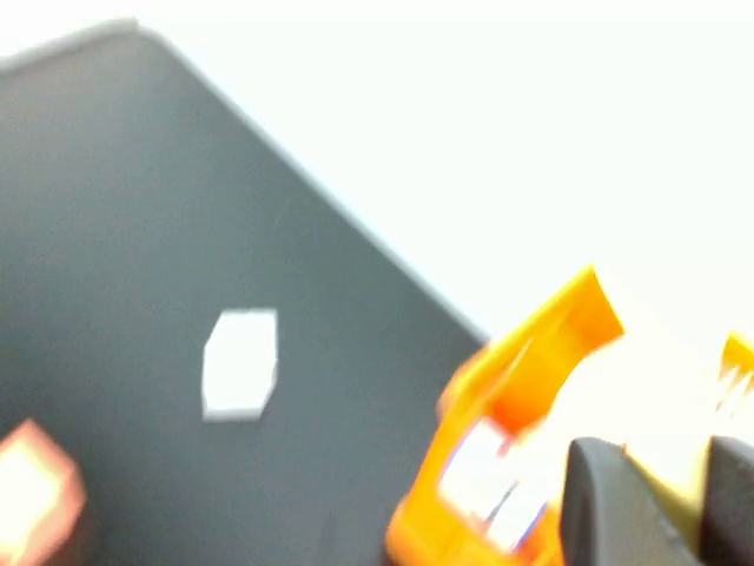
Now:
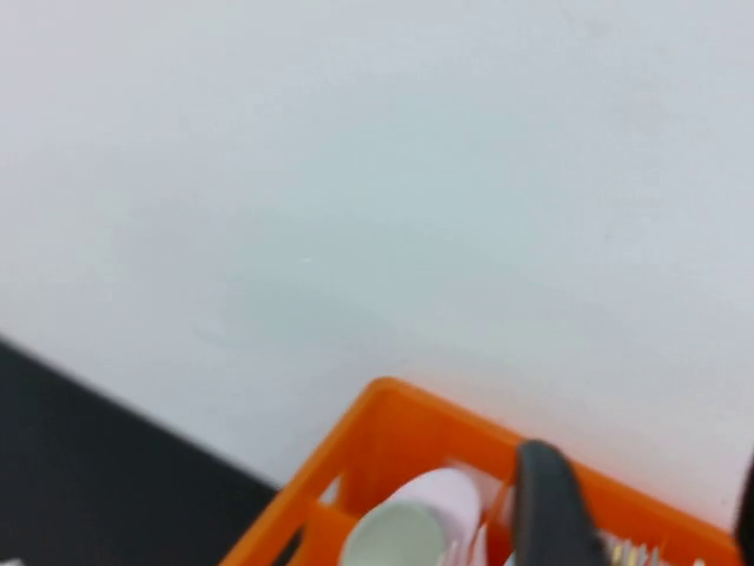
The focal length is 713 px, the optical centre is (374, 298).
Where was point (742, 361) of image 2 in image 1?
out of view
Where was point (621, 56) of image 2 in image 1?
out of view
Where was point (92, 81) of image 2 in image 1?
out of view
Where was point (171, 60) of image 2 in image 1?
out of view
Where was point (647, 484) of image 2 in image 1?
out of view
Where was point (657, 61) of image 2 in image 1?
out of view
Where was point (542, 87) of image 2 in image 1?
out of view
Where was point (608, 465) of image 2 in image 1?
out of view
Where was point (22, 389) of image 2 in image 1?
[267, 188]
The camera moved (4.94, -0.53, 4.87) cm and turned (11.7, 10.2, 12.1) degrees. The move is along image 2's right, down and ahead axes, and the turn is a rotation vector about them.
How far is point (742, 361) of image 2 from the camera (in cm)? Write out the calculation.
Same point in image 1: out of view, so can't triangulate
Depth by eye ~ 26.1 cm
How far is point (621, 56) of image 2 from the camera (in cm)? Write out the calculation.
Same point in image 1: out of view, so can't triangulate
Depth by eye ~ 23.2 cm
